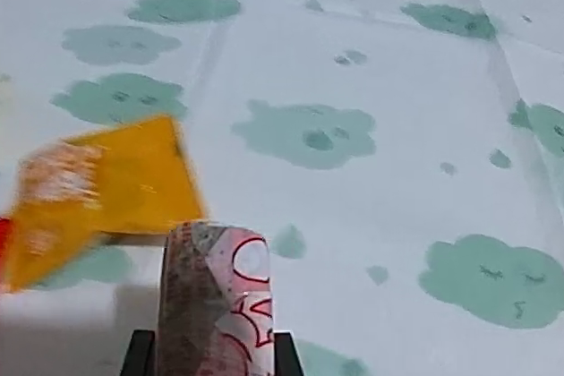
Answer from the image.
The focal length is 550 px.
Prompt: If some code reports x(the pink-and-white wrapped snack) > x(the orange packet located at (x=122, y=192)) for this photo, which way across the image, left or right, does its x-axis run?
Response: Right

Prompt: If a gradient fades the image to black at its bottom edge, which of the pink-and-white wrapped snack or the orange packet located at (x=122, y=192) would be dimmed more?
Response: The pink-and-white wrapped snack

Prompt: Suppose the photo is turned upside down. Does the pink-and-white wrapped snack end up nearer the bottom than the orange packet located at (x=122, y=192)?
Response: No

Prompt: If the pink-and-white wrapped snack were turned to face away from the orange packet located at (x=122, y=192), which way would it face in the image, left or right?
Response: Right

Prompt: Using a depth slice that isolates whichever of the orange packet located at (x=122, y=192) and the pink-and-white wrapped snack is nearer, would the slice exclude the pink-and-white wrapped snack?
Response: No

Prompt: Which wording, farther from or closer to, turns 'the pink-and-white wrapped snack is ___ the lens than the orange packet located at (x=122, y=192)' into a correct statement?
Response: Closer to

